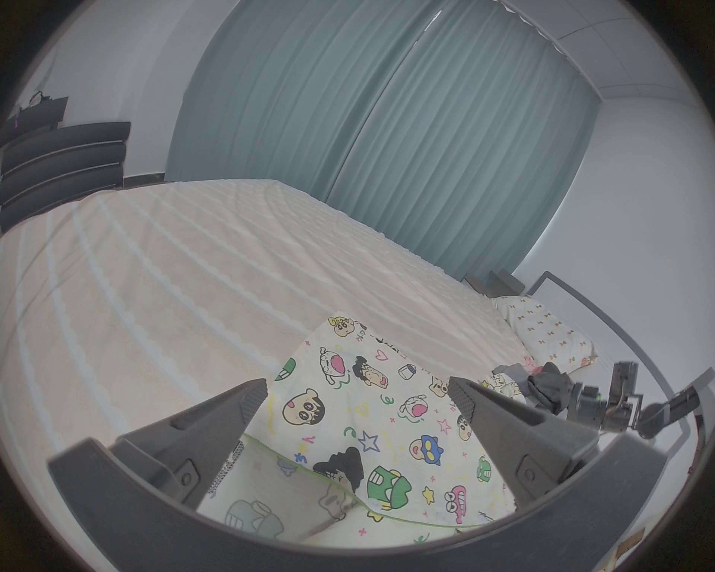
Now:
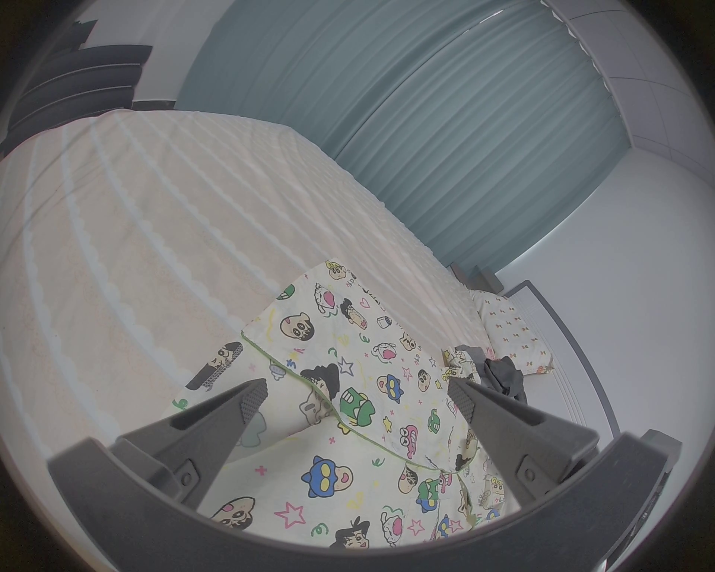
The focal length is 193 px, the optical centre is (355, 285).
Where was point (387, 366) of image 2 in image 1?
[419, 425]
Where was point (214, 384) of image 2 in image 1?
[217, 490]
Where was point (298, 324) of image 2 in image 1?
[305, 404]
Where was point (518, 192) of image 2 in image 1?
[511, 186]
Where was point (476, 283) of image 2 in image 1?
[495, 290]
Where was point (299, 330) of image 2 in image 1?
[306, 413]
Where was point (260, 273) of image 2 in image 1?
[254, 351]
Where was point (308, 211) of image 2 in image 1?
[303, 264]
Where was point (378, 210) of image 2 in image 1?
[378, 243]
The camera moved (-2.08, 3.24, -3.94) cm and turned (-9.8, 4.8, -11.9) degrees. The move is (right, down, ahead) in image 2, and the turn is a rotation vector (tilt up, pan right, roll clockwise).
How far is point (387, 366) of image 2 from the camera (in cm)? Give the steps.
In image 1: (419, 425)
Lens distortion: too large to triangulate
Depth by eye ~ 29.9 cm
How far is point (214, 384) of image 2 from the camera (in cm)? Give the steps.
In image 1: (217, 490)
Lens distortion: too large to triangulate
Depth by eye ~ 13.7 cm
